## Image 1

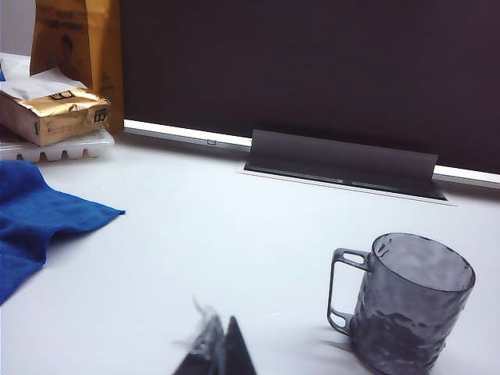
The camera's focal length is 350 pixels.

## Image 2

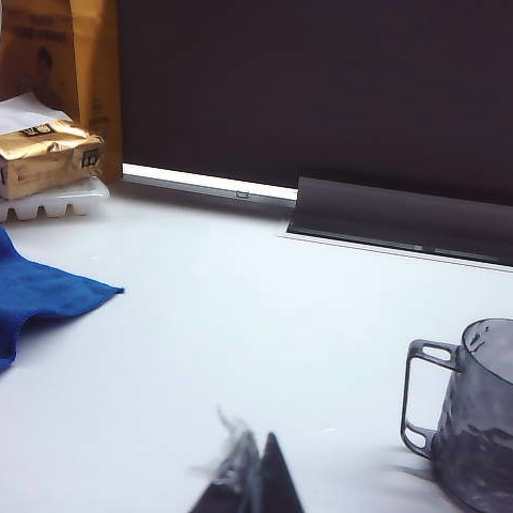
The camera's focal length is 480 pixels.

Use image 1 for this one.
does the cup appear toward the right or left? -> right
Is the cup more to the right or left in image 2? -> right
